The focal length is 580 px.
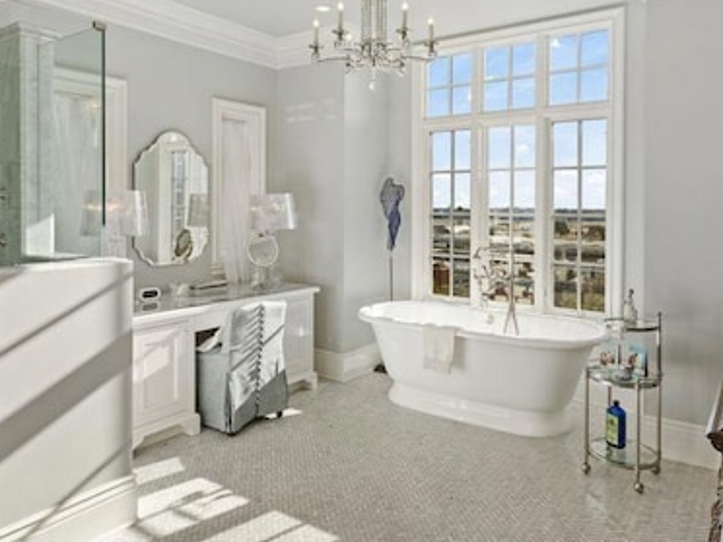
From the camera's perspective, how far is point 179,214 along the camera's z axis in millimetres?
4303

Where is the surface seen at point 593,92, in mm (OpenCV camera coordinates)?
(1708, -1323, 4211)

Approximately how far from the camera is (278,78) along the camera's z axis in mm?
4990

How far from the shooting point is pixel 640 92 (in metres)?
3.91

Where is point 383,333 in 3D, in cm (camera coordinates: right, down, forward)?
(16, 43, 425)

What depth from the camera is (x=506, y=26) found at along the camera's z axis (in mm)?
4436

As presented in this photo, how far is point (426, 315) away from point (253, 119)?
7.18 feet

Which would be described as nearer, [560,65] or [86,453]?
[86,453]

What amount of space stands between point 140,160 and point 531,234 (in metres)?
2.97

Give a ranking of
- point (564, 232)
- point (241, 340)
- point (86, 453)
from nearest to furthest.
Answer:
point (86, 453), point (241, 340), point (564, 232)

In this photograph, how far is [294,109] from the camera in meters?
4.92

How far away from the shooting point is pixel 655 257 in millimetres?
3444

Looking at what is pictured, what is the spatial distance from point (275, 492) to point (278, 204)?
223 cm

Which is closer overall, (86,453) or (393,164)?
(86,453)

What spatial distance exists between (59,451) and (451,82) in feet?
12.9

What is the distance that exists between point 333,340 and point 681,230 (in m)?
2.69

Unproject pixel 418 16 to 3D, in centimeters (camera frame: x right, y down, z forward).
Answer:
(43, -190, 421)

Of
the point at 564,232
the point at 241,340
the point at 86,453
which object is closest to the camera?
the point at 86,453

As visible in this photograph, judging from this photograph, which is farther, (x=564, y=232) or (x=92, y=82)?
(x=564, y=232)

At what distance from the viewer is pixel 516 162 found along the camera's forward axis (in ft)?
15.2

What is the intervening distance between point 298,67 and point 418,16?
1172mm

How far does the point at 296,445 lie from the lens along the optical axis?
3608 mm

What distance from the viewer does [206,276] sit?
14.9 feet
